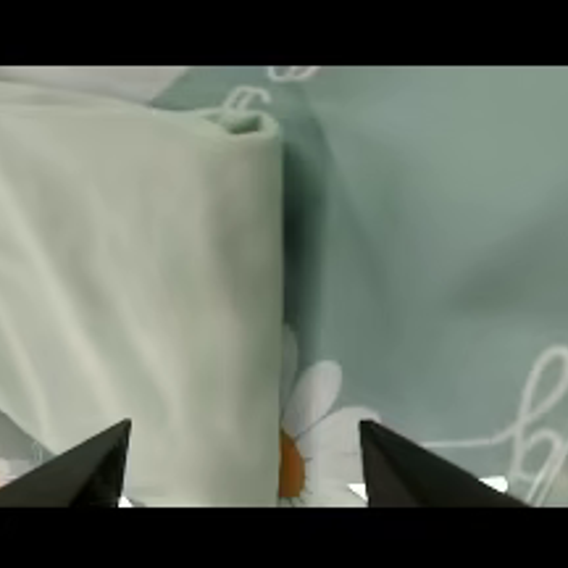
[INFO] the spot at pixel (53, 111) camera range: 0.229 m
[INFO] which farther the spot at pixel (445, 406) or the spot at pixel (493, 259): the spot at pixel (445, 406)
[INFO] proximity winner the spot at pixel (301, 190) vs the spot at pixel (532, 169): the spot at pixel (532, 169)
